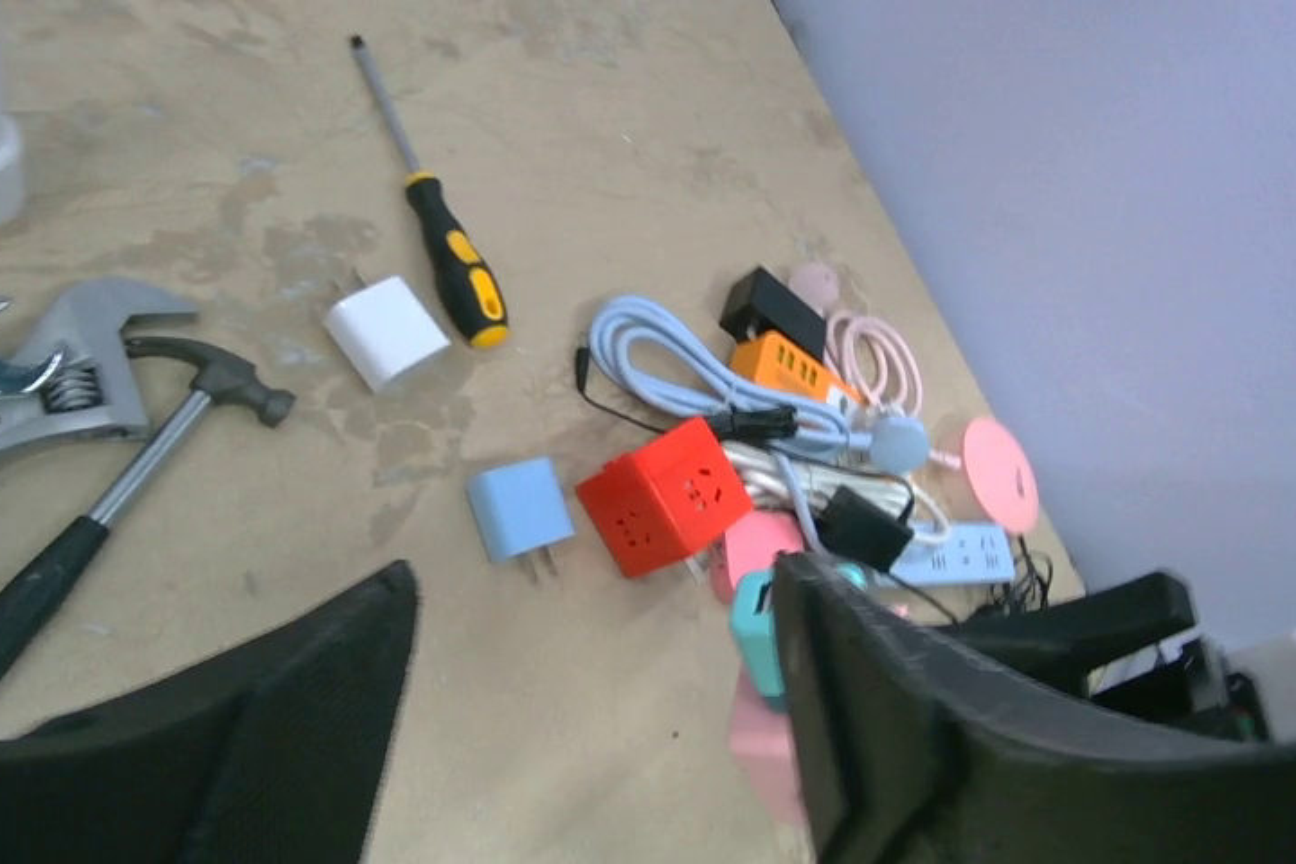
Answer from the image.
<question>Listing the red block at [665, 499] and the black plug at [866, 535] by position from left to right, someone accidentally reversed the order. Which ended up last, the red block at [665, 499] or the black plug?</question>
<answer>The red block</answer>
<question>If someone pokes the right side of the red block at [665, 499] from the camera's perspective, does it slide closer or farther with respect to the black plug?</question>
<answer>Farther</answer>
